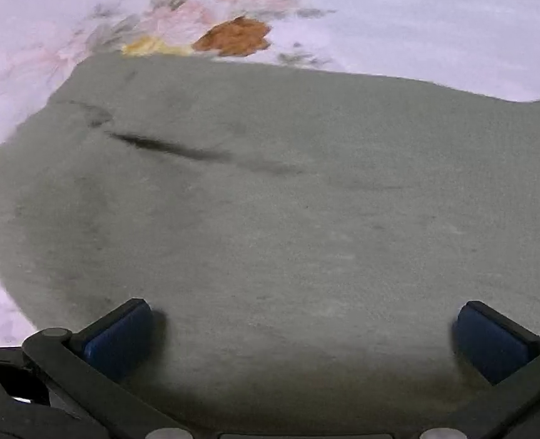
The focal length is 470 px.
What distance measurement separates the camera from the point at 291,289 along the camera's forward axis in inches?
6.71

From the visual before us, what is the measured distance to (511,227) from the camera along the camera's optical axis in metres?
0.195

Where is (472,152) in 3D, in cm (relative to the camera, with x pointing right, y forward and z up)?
(10.3, 22.4, 3.4)

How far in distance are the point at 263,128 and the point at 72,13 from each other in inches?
10.53

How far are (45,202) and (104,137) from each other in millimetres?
46

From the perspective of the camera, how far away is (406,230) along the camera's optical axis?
0.625 feet

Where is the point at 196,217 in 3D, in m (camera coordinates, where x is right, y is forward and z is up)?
(-0.029, 0.186, 0.001)

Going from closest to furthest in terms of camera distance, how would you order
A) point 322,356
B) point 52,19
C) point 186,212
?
1. point 322,356
2. point 186,212
3. point 52,19

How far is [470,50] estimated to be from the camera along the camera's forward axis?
33.2cm

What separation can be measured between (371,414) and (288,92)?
0.539 feet

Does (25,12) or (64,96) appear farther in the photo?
(25,12)

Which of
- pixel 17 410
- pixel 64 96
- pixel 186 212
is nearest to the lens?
pixel 17 410

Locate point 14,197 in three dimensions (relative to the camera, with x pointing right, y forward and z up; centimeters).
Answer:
(-9.7, 15.9, 0.7)

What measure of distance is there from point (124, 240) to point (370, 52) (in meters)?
0.241

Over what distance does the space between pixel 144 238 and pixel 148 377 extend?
0.184ft

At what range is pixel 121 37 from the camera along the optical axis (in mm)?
336

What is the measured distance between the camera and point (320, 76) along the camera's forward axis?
25.8cm

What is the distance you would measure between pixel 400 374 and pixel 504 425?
3.37 inches

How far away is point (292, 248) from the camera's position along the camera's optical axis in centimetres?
18.2

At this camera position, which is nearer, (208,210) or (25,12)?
(208,210)

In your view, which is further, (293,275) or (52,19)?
(52,19)

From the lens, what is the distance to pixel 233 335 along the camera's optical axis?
0.156m

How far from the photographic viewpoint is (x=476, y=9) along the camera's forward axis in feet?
1.256
